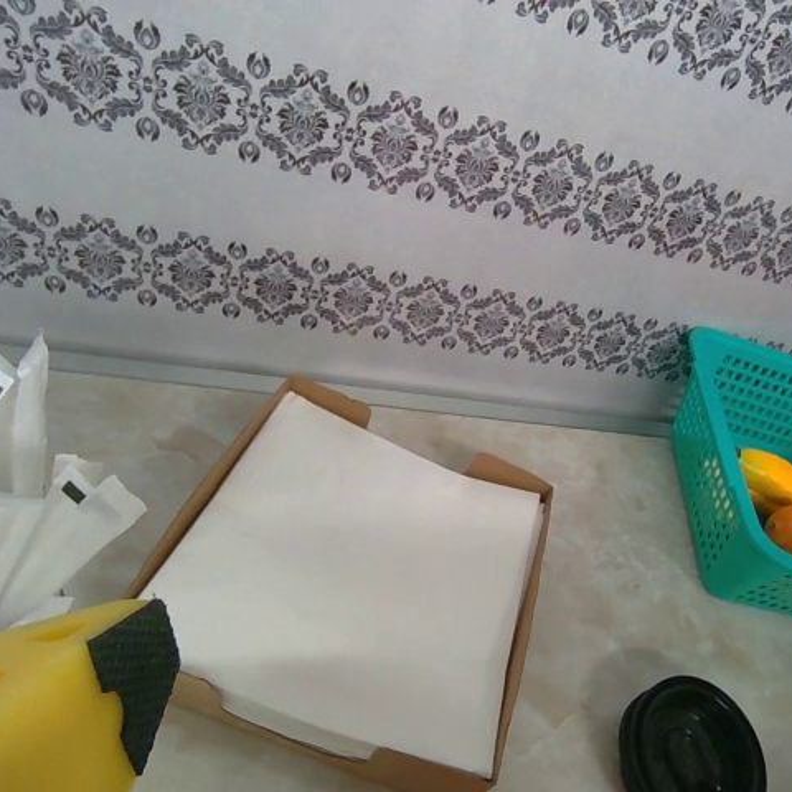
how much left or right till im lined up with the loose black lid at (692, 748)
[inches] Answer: 5 inches right
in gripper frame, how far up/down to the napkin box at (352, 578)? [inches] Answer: 8 inches down
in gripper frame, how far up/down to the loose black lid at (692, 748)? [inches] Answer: 12 inches down
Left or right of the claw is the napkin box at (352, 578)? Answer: left
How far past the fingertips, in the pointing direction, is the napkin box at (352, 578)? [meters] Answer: roughly 0.23 meters
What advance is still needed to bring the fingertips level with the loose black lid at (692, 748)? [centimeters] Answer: roughly 20 centimeters
